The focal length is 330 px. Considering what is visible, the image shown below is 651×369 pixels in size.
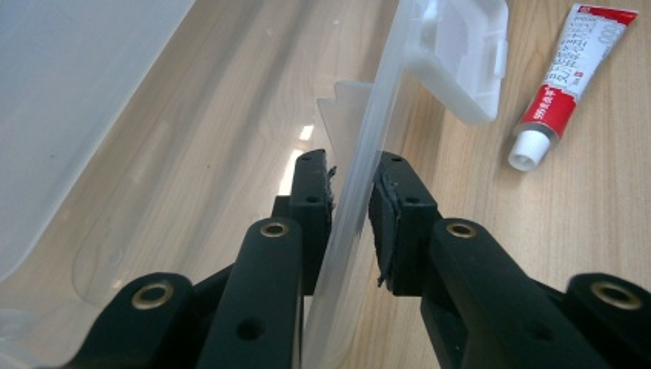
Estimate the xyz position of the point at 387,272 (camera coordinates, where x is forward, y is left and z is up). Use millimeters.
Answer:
(86, -16, -23)

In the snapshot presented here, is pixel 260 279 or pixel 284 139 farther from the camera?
pixel 284 139

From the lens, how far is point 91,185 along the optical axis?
0.227 m

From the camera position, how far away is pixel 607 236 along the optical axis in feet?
0.515

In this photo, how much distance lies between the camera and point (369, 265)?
0.559 ft

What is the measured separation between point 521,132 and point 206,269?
0.608 ft

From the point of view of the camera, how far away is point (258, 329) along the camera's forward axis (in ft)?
0.172

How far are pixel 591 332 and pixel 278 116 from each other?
0.199 meters

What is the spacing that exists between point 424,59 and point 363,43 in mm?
147

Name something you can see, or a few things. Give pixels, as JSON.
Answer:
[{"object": "white latch", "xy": [464, 57]}]

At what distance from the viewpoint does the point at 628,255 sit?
15.2 cm

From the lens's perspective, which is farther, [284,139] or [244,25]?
[244,25]

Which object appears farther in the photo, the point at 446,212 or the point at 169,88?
the point at 169,88

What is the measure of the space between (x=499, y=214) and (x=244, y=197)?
14.2cm

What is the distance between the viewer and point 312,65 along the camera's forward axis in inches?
9.46

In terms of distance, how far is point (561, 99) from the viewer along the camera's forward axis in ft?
0.564

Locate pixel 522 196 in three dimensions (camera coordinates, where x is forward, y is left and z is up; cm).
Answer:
(17.3, -10.3, -0.6)

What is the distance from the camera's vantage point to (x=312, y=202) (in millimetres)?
87
